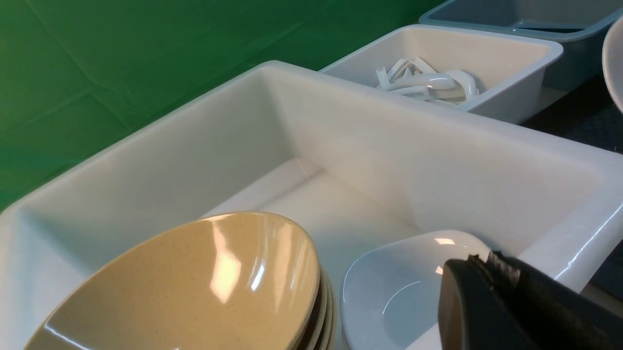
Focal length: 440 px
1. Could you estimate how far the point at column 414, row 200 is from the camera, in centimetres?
Its depth is about 44.6 centimetres.
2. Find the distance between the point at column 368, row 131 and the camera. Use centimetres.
45.7 centimetres from the camera.
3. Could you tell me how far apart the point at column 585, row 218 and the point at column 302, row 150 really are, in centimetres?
I get 46.6 centimetres.
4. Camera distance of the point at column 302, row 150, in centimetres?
66.1 centimetres.
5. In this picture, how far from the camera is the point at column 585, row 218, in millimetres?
Roughly 228 millimetres from the viewpoint.
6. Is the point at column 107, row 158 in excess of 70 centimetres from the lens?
Nope.
